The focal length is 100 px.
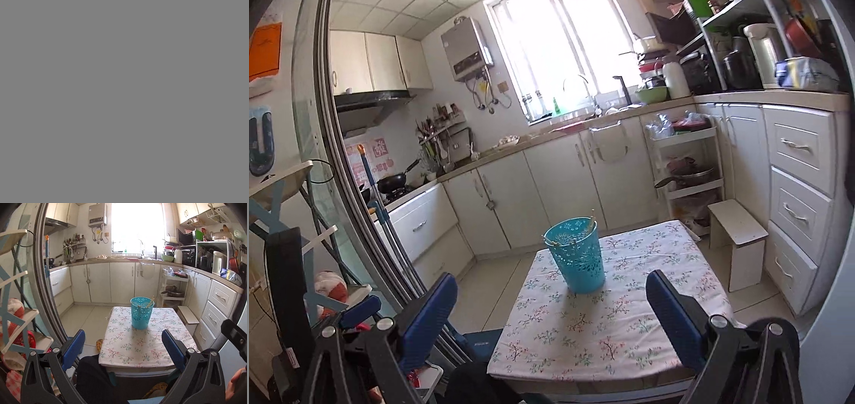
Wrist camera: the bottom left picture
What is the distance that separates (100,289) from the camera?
1500mm

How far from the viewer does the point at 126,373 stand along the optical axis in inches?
25.36

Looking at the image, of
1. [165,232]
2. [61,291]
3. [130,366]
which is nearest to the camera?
[130,366]

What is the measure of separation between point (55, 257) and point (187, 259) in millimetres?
2221

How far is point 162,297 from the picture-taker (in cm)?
121.5

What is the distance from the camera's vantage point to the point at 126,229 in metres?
1.459

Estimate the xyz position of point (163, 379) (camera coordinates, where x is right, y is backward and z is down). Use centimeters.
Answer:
(34.1, -55.0, 63.6)

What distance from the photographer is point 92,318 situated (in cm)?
134.6

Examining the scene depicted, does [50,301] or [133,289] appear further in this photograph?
[133,289]

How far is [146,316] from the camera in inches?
19.60

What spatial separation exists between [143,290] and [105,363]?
4.098 feet

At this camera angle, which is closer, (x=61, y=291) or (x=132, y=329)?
(x=132, y=329)

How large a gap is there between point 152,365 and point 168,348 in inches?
12.90

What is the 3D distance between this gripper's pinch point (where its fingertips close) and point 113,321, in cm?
50.0

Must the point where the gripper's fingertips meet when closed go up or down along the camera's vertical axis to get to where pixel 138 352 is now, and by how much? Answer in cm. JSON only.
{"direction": "down", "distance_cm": 19.5}

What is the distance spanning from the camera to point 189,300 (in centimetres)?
107.1

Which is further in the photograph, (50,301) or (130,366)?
(50,301)

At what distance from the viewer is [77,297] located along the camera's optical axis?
1610 mm

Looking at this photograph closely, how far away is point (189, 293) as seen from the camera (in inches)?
41.07

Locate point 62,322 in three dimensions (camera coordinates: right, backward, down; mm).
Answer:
(-924, -1214, 293)

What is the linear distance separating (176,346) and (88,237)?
216.8cm

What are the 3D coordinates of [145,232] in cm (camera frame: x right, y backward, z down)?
(43.2, -146.1, -139.4)

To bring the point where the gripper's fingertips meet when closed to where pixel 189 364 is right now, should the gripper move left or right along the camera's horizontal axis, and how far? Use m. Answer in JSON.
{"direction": "right", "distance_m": 0.052}

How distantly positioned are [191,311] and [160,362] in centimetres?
98.5

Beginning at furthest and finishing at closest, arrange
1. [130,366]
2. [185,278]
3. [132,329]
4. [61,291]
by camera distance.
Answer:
[61,291], [185,278], [132,329], [130,366]

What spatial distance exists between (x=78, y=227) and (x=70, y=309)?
69.35 inches

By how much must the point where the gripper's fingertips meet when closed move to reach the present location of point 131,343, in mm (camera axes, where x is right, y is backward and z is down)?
(42, -319, 171)
